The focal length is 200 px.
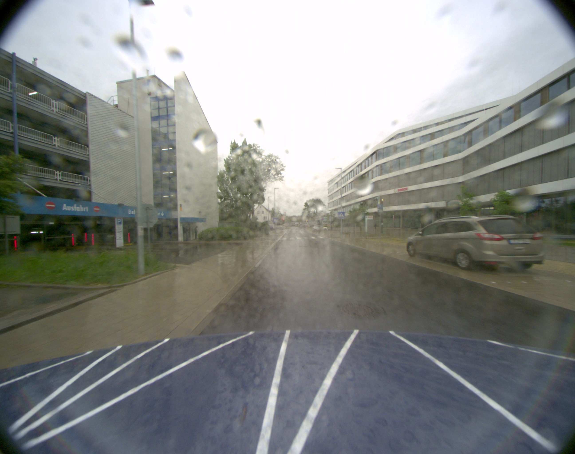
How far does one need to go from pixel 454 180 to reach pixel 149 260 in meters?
48.1

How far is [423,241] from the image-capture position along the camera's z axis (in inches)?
320

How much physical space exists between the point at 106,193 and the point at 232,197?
1431cm

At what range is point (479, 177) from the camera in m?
32.5

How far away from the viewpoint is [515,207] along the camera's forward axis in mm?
17490

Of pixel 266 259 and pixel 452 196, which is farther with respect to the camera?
pixel 452 196

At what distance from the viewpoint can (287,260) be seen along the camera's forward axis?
9.83 metres

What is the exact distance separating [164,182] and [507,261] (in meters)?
29.7

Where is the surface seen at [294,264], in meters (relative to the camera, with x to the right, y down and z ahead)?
(0.24, 1.52, 8.71)

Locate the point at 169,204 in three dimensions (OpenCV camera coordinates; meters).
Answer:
(-14.23, -2.92, 24.05)

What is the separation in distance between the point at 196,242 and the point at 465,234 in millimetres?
22331

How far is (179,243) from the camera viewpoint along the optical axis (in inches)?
888

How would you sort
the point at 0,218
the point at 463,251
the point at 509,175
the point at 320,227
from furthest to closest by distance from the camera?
the point at 320,227
the point at 509,175
the point at 0,218
the point at 463,251

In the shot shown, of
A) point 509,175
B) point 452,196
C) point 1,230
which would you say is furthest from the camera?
point 452,196

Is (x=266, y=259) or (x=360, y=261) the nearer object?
(x=360, y=261)

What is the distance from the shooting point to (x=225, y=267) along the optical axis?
858cm

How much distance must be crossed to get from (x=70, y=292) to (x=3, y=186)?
657cm

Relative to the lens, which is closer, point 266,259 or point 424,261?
point 424,261

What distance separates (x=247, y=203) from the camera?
94.4 feet

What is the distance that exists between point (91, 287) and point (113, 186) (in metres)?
23.1

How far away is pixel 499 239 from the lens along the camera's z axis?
18.0 feet

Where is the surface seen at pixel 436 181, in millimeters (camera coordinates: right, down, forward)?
(29722, -9597, 40670)

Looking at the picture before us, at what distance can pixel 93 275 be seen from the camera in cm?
595
